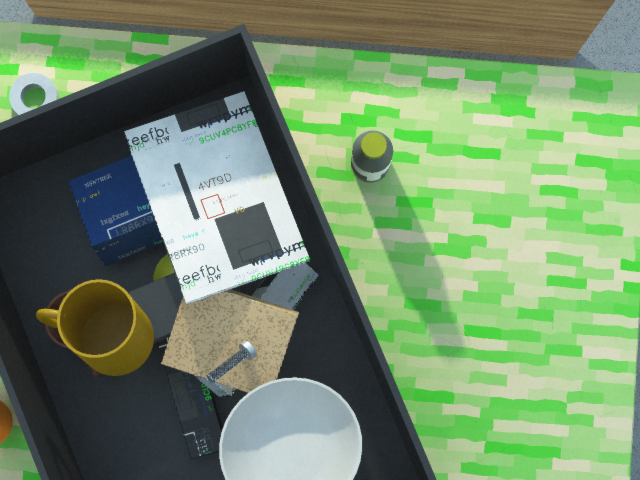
**Question:** What distance is the bolt at (233, 361) from the camera at in m? Format: JSON
**Answer:** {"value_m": 1.69}

**Question:** What distance is point (283, 420) from the camera at in m? Format: JSON
**Answer:** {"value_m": 1.73}

**Question:** What distance is the box at (222, 334) from the camera at in m? Format: JSON
**Answer:** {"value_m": 1.72}

**Question:** What distance is the mug at (103, 327) from the camera at in m? Format: JSON
**Answer:** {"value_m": 1.73}

**Question:** What distance is point (304, 405) from the camera at in m? Format: JSON
**Answer:** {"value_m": 1.73}

**Question:** What distance is point (8, 439) from the camera at in m? Format: JSON
**Answer:** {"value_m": 1.85}

**Question:** Estimate the true distance between point (69, 191) and the bolt at (233, 361). Measure in m. Format: JSON
**Answer:** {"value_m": 0.35}

